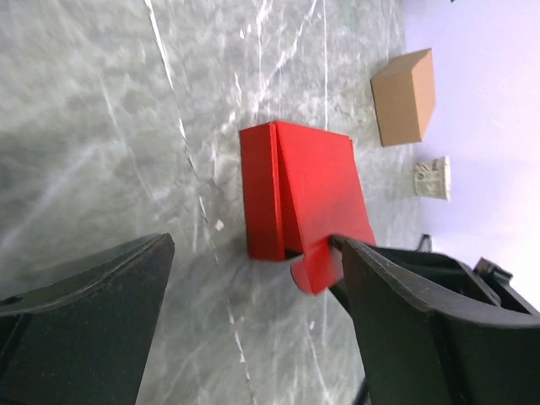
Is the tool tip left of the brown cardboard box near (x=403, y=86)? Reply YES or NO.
YES
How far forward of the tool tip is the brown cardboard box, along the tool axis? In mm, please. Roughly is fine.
Around 292 mm forward.
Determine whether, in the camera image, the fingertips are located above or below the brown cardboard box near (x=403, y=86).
The fingertips appear below the brown cardboard box near (x=403, y=86) in the camera image.
